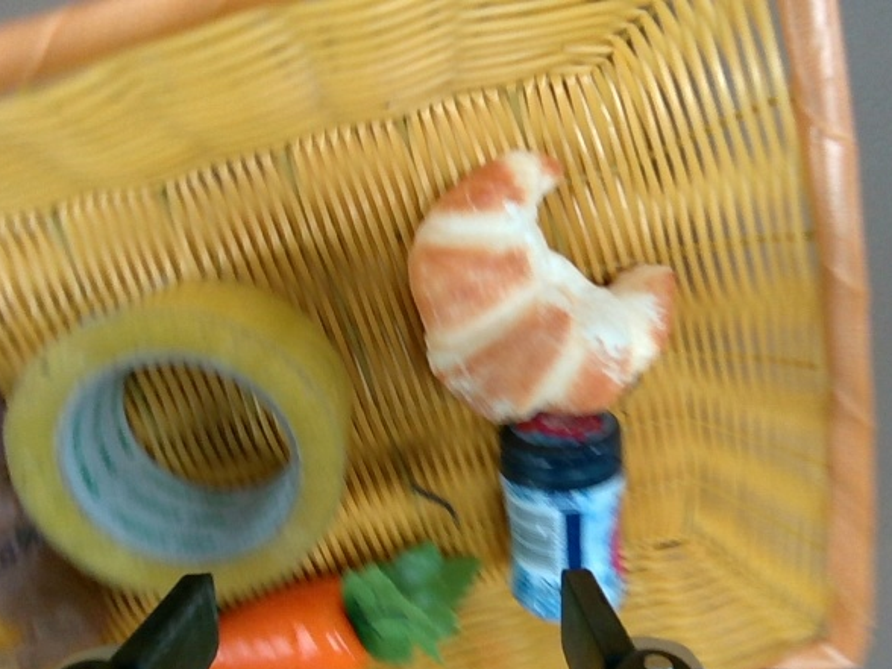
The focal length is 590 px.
So that the arms' paths don't cross, which object should the left-hand arm in the image handle, the croissant or the tape?
The tape
Mirror the photo across its vertical centre line. From the croissant, which way is the tape now, left or right?
Right
